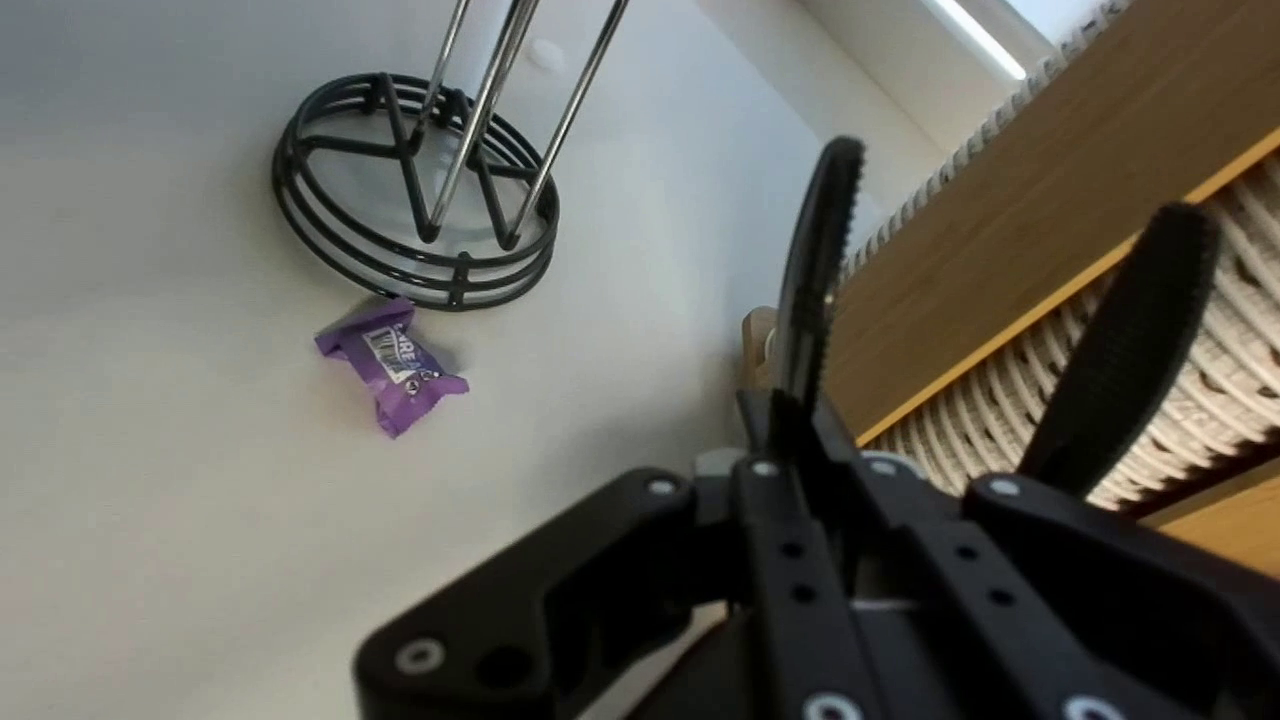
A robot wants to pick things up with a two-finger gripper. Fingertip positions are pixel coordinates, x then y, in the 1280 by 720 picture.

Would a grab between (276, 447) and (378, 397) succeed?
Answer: No

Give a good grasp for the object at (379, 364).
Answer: [[331, 391], [440, 349]]

